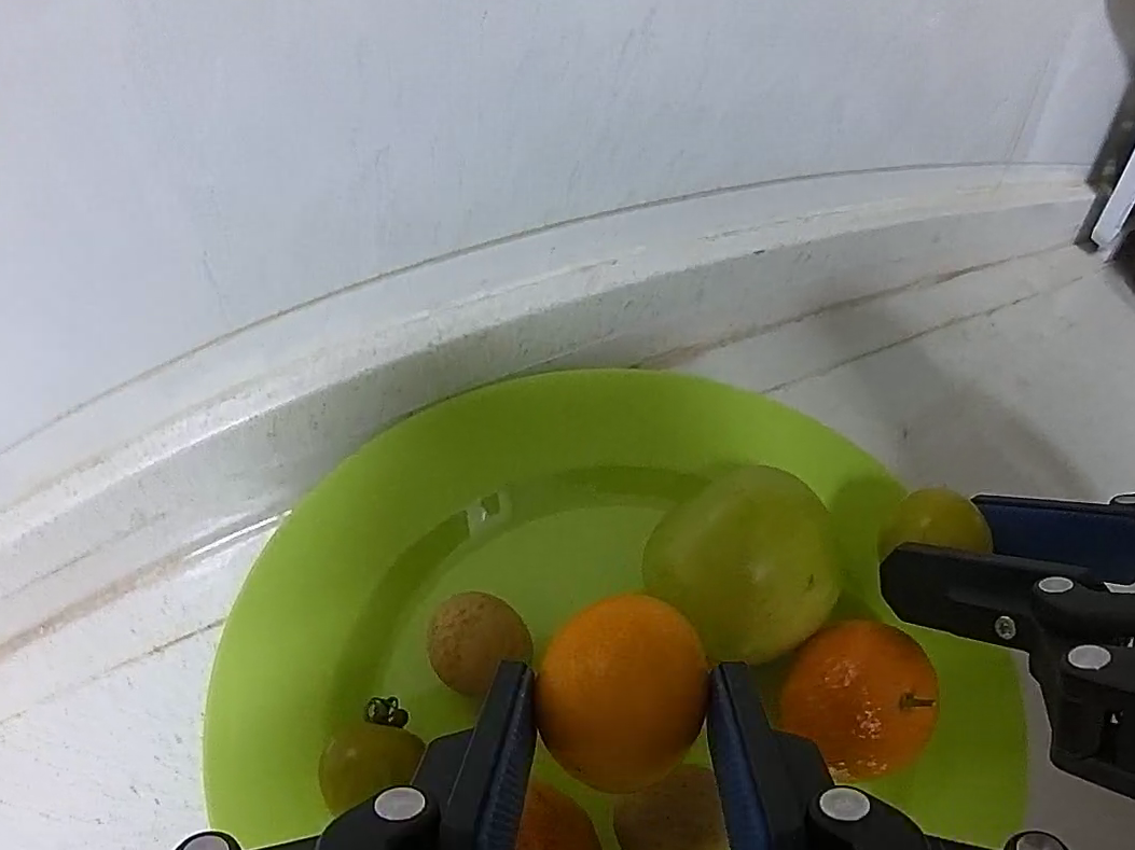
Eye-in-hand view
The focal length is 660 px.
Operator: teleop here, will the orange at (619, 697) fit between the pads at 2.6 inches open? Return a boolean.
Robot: True
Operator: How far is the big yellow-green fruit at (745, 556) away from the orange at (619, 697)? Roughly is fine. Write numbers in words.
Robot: Two inches
